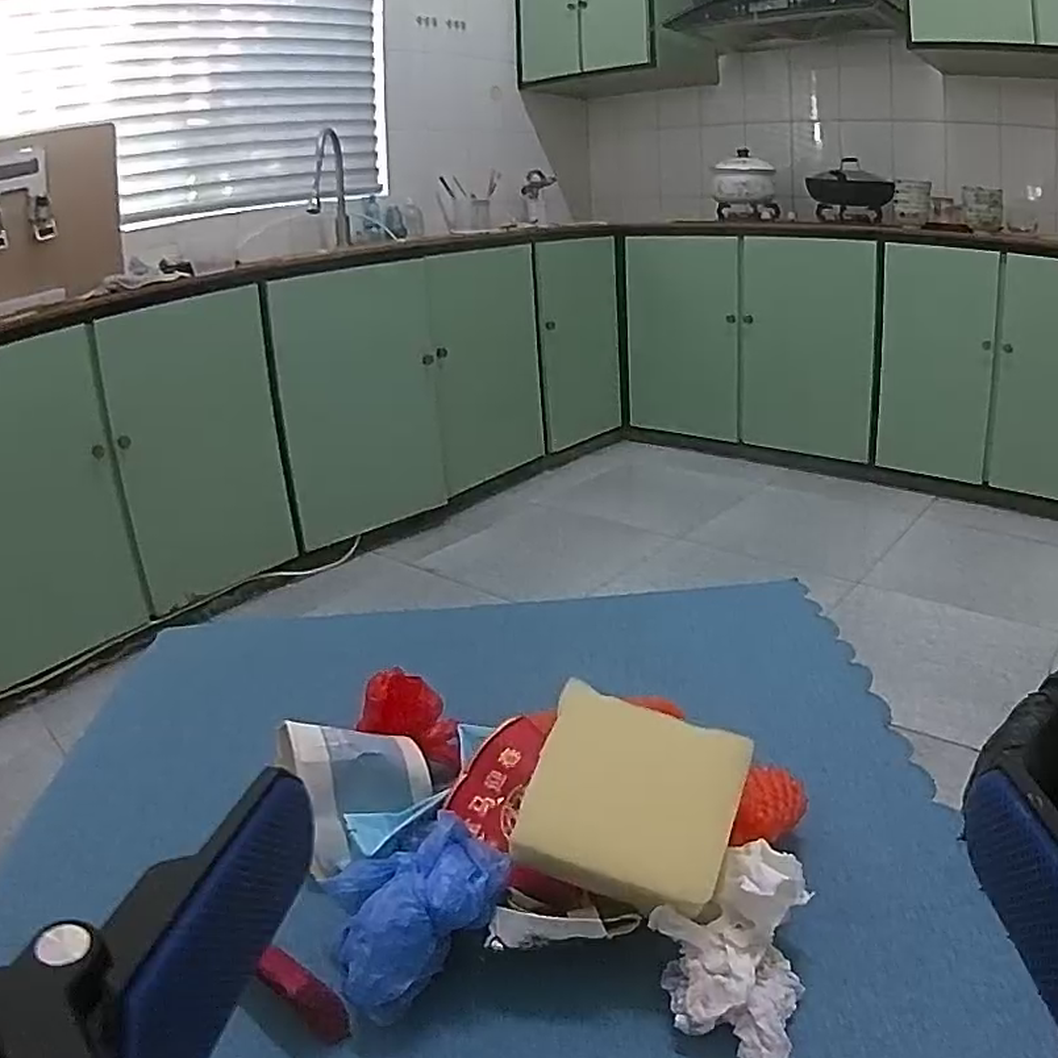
Keeping the crumpled white tissue where it is, which way must the crumpled blue glove be moved to reach it, right or left? right
The crumpled white tissue stays put; if you carried the red printed wrapper there, would you move it right or left across the image? right
To place the pale yellow sponge at the crumpled blue glove, which direction across the image would it travel, left or right? left
Is the pale yellow sponge too wide to fit between gripper fingers that open to 4 cm? yes
Should the crumpled white tissue go down or up in the frame in order to reach the red printed wrapper? up
Picture-wise, does getting the pale yellow sponge to the crumpled white tissue require moving it down or up? down
